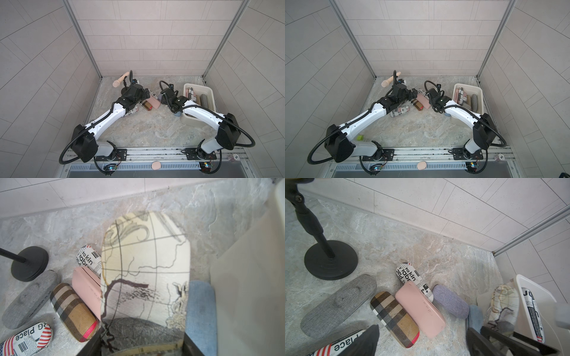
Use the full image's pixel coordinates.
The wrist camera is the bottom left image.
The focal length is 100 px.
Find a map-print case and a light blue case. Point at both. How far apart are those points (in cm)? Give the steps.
Map-print case: at (144, 270), depth ≈ 6.1 cm
Light blue case: at (200, 309), depth ≈ 20.8 cm
Offset across the image ≈ 14.5 cm
Depth offset = 20.8 - 6.1 = 14.7 cm
Total distance = sqrt(offset across the image^2 + depth offset^2) = sqrt(14.5^2 + 14.7^2) = 20.6 cm
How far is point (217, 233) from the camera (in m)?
0.295
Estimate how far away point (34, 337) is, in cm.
23.8
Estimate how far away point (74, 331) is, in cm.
22.9
